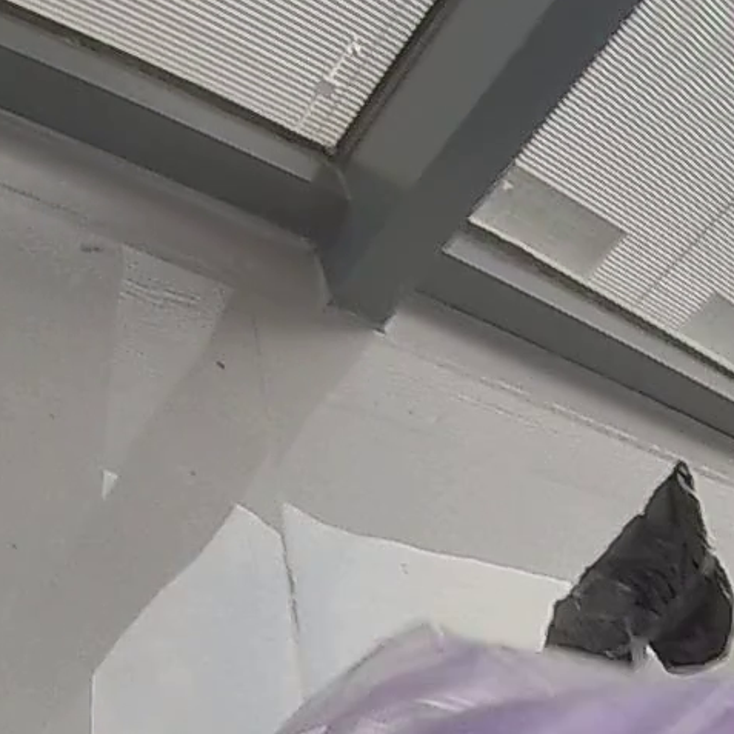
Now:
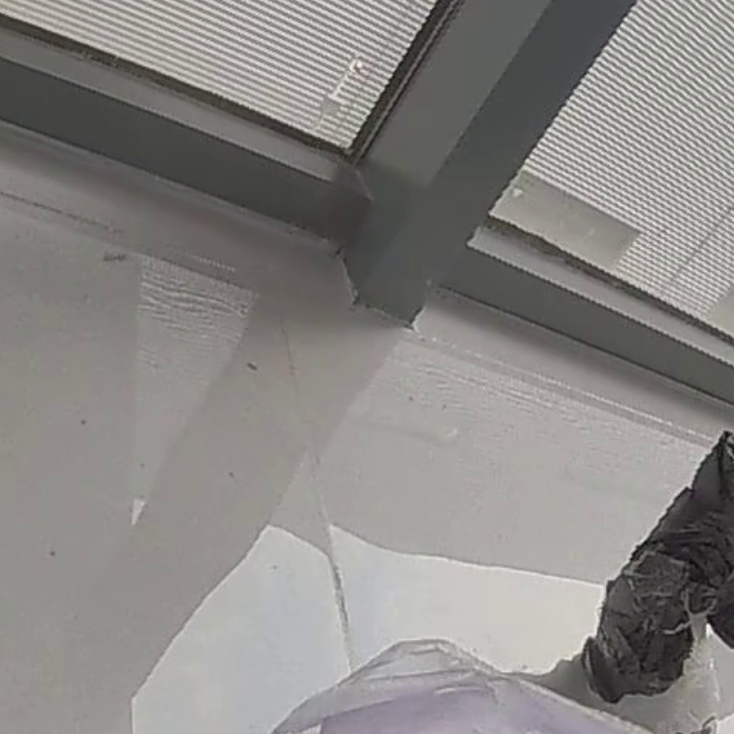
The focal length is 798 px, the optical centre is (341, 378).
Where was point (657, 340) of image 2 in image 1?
[627, 354]
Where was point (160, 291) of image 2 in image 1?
[138, 278]
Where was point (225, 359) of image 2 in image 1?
[196, 355]
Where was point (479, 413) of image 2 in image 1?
[449, 413]
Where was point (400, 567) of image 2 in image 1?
[358, 566]
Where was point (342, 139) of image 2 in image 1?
[326, 138]
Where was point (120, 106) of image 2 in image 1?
[109, 87]
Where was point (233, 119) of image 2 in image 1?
[222, 104]
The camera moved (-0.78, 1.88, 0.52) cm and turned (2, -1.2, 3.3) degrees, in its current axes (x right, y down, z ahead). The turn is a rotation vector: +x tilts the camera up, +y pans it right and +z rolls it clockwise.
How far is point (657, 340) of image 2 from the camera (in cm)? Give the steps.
In image 1: (627, 354)
Lens distortion: too large to triangulate
Estimated depth ≈ 92.7 cm
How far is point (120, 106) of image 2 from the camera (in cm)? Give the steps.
In image 1: (109, 87)
Lens distortion: too large to triangulate
Estimated depth ≈ 64.4 cm
